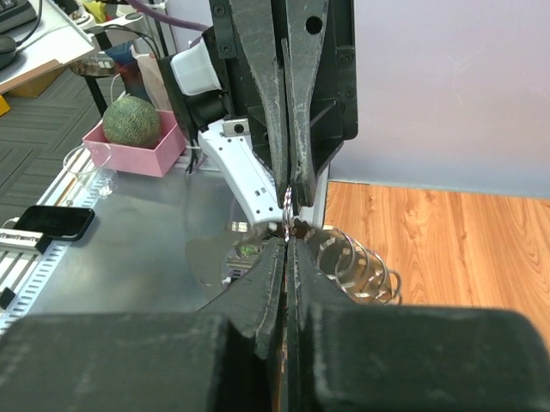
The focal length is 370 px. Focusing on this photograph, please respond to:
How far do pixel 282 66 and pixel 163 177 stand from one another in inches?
27.27

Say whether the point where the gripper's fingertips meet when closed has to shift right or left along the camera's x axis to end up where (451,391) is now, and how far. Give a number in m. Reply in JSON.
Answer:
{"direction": "right", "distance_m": 0.016}

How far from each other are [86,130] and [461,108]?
229.1 cm

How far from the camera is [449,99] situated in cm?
64.6

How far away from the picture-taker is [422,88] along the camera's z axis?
641mm

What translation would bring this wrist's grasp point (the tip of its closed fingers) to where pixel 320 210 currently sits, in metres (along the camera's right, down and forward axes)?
(0.091, -0.008, 0.566)

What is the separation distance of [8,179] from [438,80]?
229.0cm

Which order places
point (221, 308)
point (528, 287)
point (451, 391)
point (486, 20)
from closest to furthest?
point (451, 391)
point (221, 308)
point (486, 20)
point (528, 287)

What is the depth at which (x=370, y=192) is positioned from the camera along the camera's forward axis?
74.9 centimetres

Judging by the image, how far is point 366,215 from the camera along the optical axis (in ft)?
2.328

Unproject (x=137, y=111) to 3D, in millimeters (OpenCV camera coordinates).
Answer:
(-287, -199, 778)

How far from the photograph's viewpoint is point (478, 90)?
2.046ft

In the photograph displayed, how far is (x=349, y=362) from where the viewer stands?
31 millimetres

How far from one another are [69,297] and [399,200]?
62.9 cm

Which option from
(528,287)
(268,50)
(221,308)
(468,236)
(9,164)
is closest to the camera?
(221,308)

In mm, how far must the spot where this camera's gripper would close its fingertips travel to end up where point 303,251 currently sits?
26

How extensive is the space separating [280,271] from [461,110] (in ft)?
2.211

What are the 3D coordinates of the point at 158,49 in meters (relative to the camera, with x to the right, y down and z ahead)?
(-0.202, -0.273, 0.644)

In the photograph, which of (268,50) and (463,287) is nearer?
(268,50)

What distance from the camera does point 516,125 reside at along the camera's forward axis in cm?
65.8

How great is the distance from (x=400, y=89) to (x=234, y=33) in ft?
1.762

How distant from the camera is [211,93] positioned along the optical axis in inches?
21.08

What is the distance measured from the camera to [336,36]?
0.191 meters

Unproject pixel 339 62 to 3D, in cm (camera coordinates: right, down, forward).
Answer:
(3.4, -7.6, 19.4)

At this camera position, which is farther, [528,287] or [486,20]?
[528,287]

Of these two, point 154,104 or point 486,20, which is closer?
point 486,20

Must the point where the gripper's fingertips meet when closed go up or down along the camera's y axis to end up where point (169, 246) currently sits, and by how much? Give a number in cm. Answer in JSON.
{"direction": "down", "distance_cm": 5.8}
